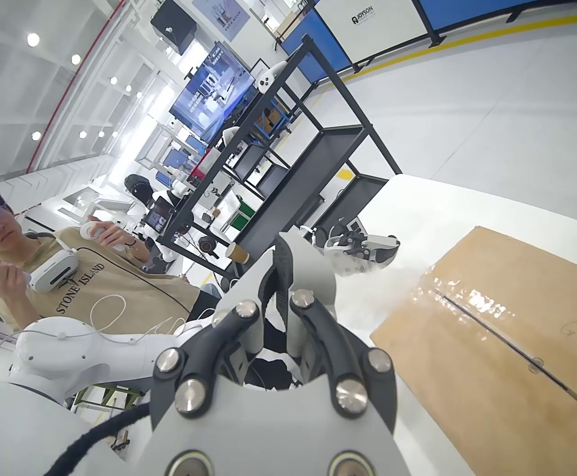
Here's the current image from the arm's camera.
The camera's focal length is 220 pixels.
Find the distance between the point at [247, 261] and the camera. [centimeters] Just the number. 92.5
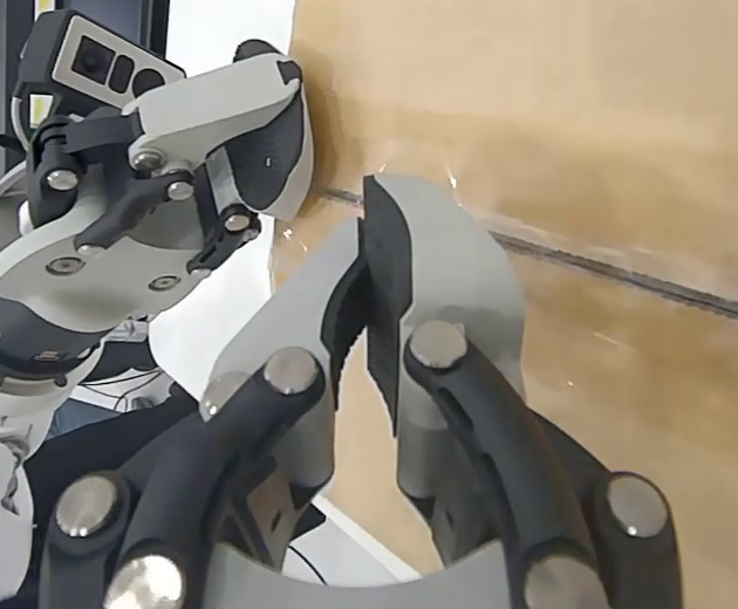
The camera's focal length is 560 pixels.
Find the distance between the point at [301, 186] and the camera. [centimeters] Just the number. 17.7
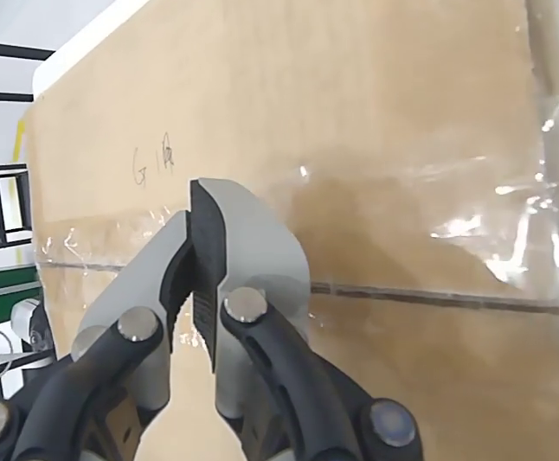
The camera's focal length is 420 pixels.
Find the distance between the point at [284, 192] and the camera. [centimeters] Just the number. 14.1
